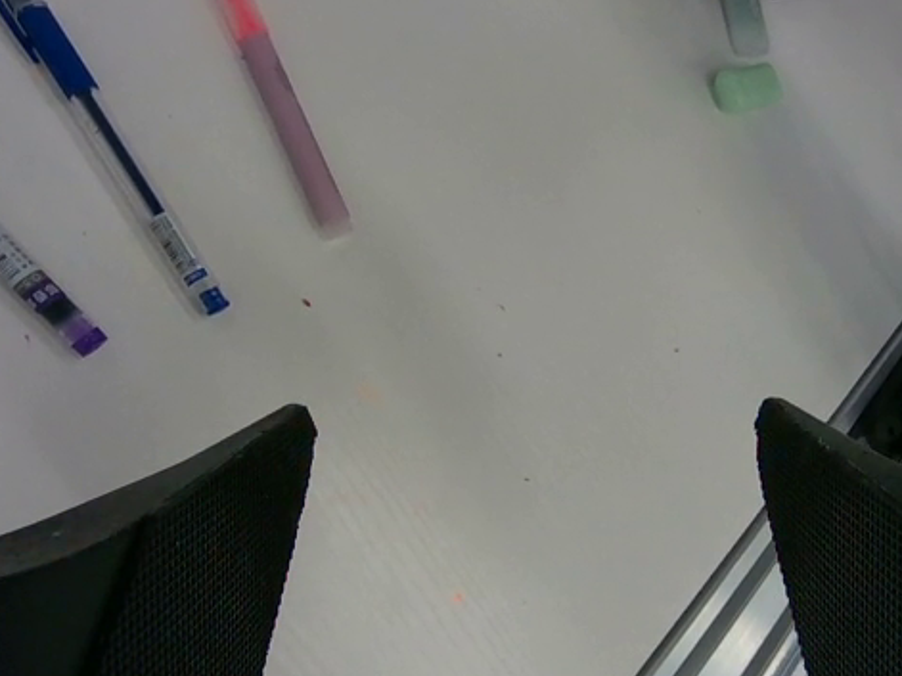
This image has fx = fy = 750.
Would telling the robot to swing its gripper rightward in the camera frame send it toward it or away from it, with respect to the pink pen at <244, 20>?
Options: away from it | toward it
away from it
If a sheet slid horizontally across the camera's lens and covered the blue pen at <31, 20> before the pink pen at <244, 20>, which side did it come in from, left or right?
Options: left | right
left
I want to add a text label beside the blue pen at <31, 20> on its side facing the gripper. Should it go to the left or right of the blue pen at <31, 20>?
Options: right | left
right
